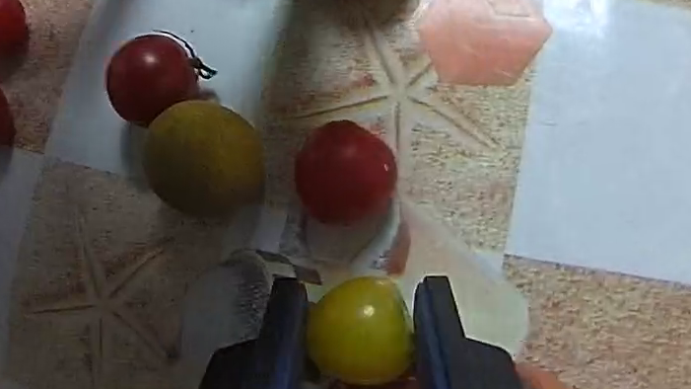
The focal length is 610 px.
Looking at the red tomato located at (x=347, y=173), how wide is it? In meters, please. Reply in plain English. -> The red tomato located at (x=347, y=173) has a width of 0.021 m.
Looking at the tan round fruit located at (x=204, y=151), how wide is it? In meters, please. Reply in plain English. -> The tan round fruit located at (x=204, y=151) has a width of 0.026 m.
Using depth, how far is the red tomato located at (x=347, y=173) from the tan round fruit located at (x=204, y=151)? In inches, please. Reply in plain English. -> The red tomato located at (x=347, y=173) and the tan round fruit located at (x=204, y=151) sit about 1.2 in from each other.
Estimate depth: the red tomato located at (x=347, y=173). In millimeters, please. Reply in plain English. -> From the lens, the red tomato located at (x=347, y=173) is about 121 mm away.
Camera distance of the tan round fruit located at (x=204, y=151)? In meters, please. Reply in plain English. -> The distance from the camera to the tan round fruit located at (x=204, y=151) is 0.122 m.
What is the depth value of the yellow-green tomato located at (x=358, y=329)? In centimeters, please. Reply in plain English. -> Relative to the camera, the yellow-green tomato located at (x=358, y=329) sits at a depth of 11.2 cm.
